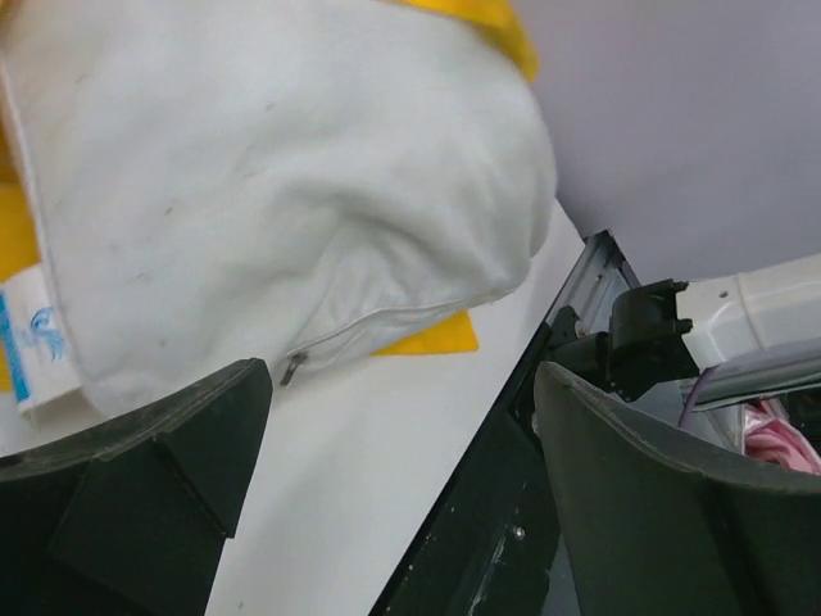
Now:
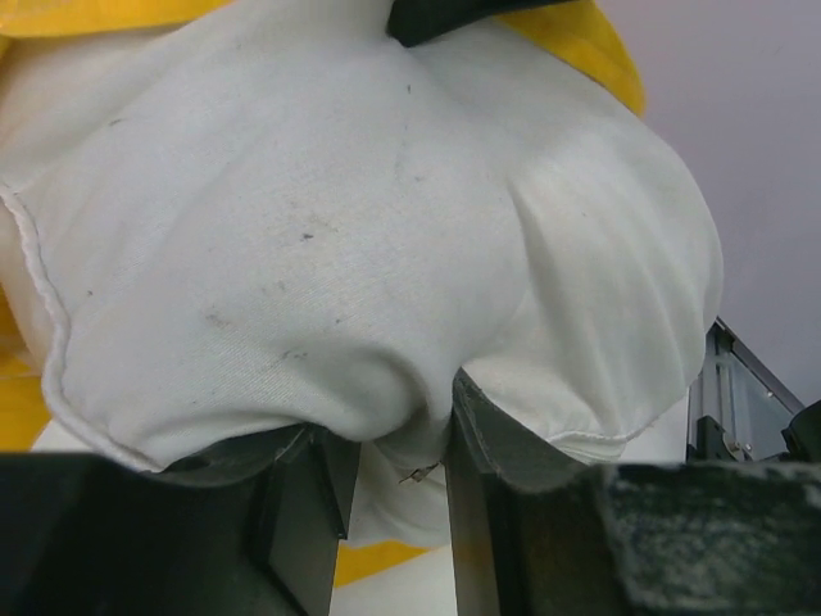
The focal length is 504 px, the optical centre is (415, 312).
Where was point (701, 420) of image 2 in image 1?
[562, 308]
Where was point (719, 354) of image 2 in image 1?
[605, 268]
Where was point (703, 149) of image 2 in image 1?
[629, 80]
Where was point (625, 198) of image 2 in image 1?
[434, 72]
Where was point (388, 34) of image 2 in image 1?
out of view
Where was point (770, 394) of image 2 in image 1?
hidden
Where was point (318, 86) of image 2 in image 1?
out of view
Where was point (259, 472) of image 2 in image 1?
on the gripper
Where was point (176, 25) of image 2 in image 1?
out of view
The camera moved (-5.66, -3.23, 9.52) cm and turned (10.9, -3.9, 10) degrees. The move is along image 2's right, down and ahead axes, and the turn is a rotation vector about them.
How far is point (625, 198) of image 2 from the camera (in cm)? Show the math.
In image 1: (434, 72)
Lens distortion: small
With the camera's turn undone = (434, 72) rotated by (-10.9, 3.9, -10) degrees = (435, 178)
Shift in x = 435 - 625 = -190 px
Pixels from centre = 435 - 415 = 20 px
Depth = (focal length × move right - pixels from centre × move ahead) / shift = (504 × (-5.66) - 20 × 9.52) / (-190) = (-2852.64 - 190.4) / (-190) = -3043.04 / (-190) = 16.0 cm
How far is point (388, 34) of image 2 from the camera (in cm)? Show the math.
In image 1: out of view, so can't triangulate
Estimated depth ≈ 14.0 cm
